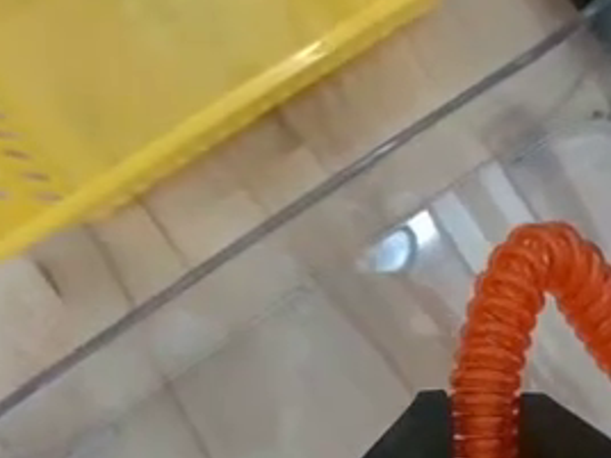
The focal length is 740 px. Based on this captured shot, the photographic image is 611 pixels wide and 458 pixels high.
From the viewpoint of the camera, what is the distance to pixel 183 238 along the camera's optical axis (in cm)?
23.4

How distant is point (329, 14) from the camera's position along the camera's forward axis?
235 millimetres

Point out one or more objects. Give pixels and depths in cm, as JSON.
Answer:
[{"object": "orange keychain", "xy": [489, 386], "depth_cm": 10.4}]

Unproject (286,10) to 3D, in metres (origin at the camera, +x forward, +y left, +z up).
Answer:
(0.236, 0.005, 0.067)

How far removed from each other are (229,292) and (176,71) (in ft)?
0.226

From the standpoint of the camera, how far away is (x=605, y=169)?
22.6 centimetres

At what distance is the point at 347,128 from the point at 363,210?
2.6cm

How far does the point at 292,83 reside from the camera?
18.6 centimetres

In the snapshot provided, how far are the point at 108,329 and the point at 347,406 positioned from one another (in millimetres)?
76

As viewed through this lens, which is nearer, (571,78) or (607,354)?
(607,354)

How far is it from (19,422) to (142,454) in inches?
1.49

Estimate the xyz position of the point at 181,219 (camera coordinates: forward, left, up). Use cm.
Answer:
(23.5, 3.7, 0.2)

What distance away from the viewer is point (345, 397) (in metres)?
0.225

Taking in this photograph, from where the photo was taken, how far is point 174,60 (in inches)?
9.36

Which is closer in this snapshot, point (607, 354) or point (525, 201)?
point (607, 354)

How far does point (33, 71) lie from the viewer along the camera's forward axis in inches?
9.47

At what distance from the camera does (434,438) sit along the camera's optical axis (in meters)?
0.084
